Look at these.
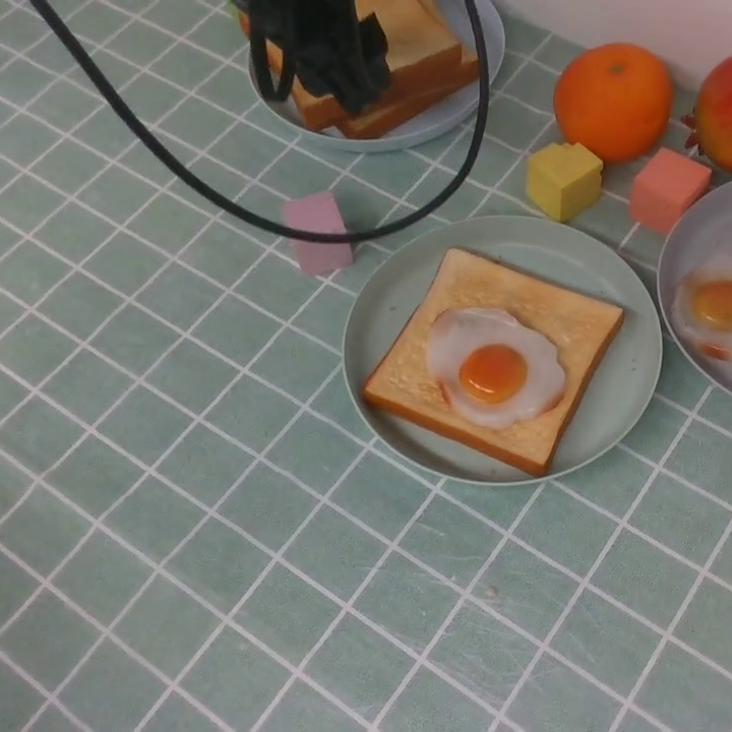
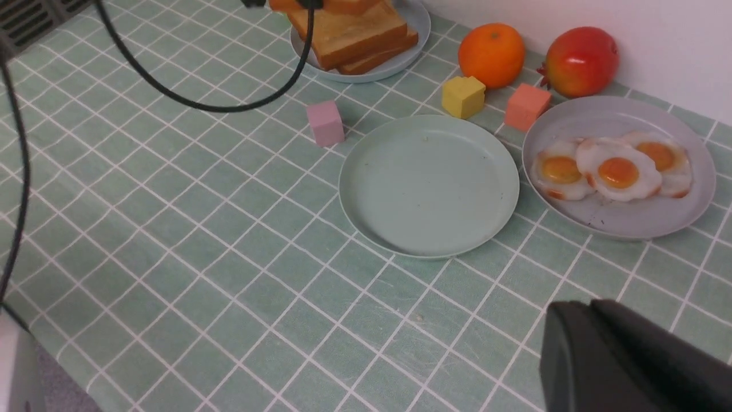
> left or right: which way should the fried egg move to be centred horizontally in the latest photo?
Left.
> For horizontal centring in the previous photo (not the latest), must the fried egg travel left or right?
Left.
